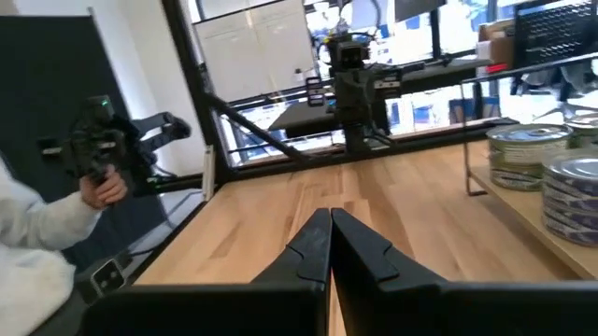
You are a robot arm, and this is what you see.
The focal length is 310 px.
Figure out whether the green-labelled tuna tin at (521,143) lies left or right of the hand.
Pretty sure it's right.
Along the approach direction, how far must the gripper still advance to reach the green-labelled tuna tin at (521,143) in m?
Something like 0.255 m.
